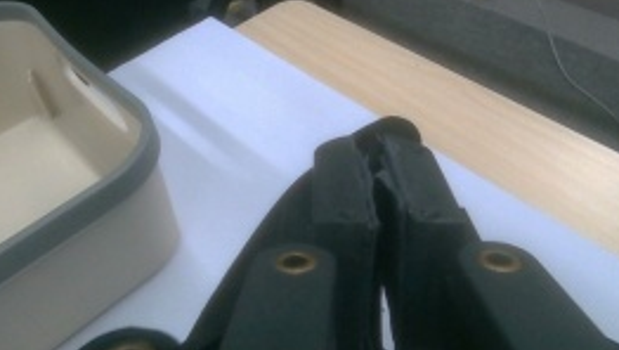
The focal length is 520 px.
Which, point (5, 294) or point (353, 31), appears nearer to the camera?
point (5, 294)

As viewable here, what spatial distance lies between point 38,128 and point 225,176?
14.5 cm

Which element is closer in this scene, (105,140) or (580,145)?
(105,140)

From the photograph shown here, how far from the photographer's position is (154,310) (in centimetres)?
27.8

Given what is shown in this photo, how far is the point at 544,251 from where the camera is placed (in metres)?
0.29

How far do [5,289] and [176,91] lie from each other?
21.1 centimetres

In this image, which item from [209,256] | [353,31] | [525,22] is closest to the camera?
[209,256]

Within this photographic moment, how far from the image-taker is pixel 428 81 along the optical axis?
413 millimetres

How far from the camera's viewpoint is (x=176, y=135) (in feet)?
1.18

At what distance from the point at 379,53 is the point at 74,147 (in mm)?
253

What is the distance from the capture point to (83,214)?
217mm

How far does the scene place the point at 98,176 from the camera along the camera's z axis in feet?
1.10

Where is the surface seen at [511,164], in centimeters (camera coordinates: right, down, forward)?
(14.0, -0.8, 35.2)

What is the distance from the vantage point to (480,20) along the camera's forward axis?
1559 mm

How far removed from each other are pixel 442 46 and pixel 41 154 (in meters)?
1.33

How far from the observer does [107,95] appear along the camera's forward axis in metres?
0.27

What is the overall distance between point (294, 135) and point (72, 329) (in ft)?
0.57

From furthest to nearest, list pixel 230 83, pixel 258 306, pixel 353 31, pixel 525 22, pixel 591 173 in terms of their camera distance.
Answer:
pixel 525 22 → pixel 353 31 → pixel 230 83 → pixel 591 173 → pixel 258 306

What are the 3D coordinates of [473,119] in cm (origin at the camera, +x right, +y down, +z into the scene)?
(12.4, -4.2, 38.2)

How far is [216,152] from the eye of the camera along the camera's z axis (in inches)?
13.71

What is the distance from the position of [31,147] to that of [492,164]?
0.32 meters

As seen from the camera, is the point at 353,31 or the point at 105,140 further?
the point at 353,31

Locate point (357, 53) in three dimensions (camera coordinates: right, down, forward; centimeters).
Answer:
(4.3, -10.6, 44.2)
